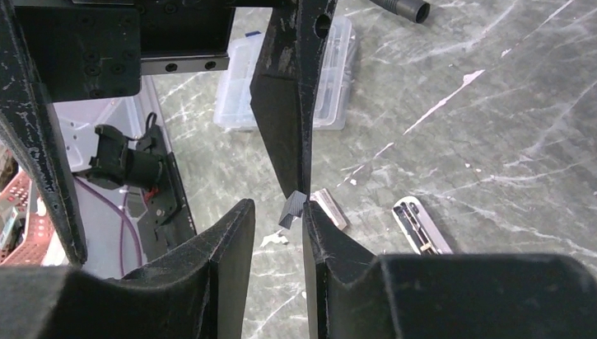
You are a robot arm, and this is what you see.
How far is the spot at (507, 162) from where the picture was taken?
The spot at (507, 162) sits about 32.8 cm away.
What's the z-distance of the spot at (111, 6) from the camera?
Maybe 13.1 cm.
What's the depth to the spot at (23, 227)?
84.8 cm.
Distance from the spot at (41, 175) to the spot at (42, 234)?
Just about 80.2 cm.
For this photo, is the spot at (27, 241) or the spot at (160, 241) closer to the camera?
I'd say the spot at (160, 241).
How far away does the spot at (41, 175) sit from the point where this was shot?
Roughly 11.0 cm.
